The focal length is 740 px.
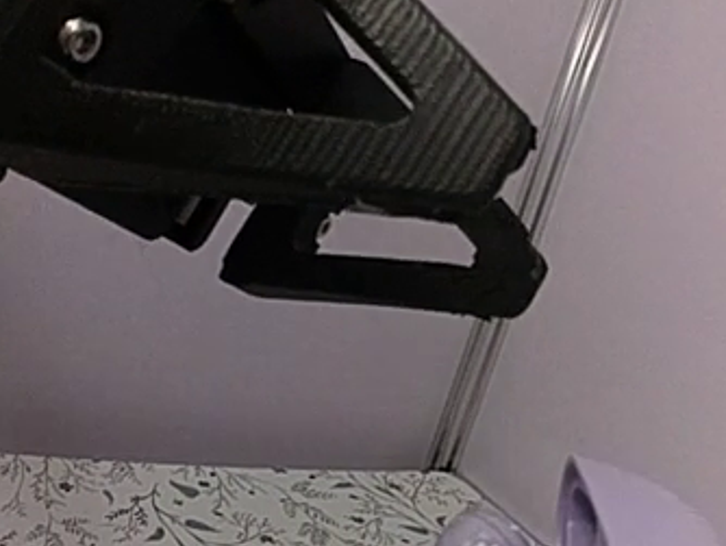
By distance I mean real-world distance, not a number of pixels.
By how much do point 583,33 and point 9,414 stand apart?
763 mm

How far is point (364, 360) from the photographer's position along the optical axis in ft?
2.787

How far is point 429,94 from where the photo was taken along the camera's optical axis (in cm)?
9.7

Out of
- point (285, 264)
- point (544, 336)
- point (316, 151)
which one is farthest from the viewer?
point (544, 336)

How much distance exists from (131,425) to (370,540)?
0.270 m

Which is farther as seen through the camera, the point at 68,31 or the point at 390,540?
the point at 390,540

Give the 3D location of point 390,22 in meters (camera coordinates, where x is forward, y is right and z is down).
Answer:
(0.098, 0.003, -0.034)

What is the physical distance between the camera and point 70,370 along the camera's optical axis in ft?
2.243

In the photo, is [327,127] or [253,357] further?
[253,357]

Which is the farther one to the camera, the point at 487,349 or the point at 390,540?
the point at 487,349

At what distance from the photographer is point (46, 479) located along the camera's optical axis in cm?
59.4

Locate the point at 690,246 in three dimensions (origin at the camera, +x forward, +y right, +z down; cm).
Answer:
(69.1, 32.5, -3.0)

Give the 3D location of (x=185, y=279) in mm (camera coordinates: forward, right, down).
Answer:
(719, -175, 5)

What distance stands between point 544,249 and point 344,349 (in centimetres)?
26.5

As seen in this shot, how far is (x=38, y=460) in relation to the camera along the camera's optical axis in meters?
0.620

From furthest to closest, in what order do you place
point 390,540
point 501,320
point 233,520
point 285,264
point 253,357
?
1. point 501,320
2. point 253,357
3. point 390,540
4. point 233,520
5. point 285,264

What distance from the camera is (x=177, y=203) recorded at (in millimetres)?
158

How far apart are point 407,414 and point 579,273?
0.895ft

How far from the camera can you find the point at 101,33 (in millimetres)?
100

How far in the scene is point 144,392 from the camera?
2.386 ft

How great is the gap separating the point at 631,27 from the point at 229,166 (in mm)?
834

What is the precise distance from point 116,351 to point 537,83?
55.8 centimetres

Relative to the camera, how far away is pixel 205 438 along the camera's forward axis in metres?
0.774
